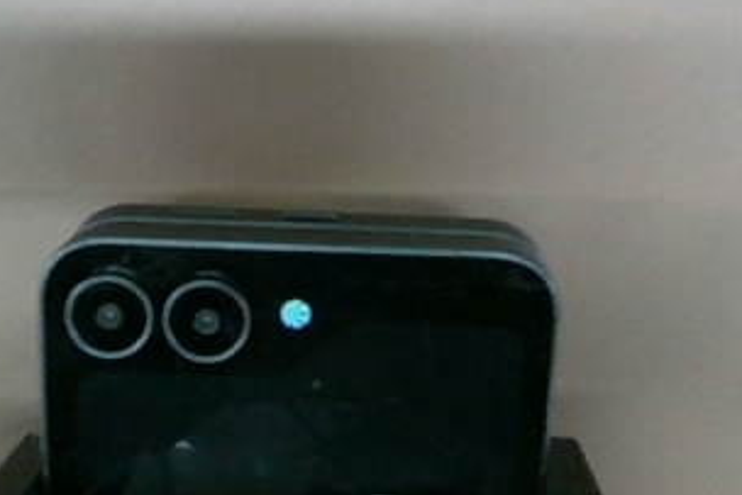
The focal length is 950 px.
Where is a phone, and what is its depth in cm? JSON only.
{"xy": [294, 403], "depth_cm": 14.0}
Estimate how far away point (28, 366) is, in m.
0.17
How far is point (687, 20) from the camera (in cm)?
17.3
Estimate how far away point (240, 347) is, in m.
0.14
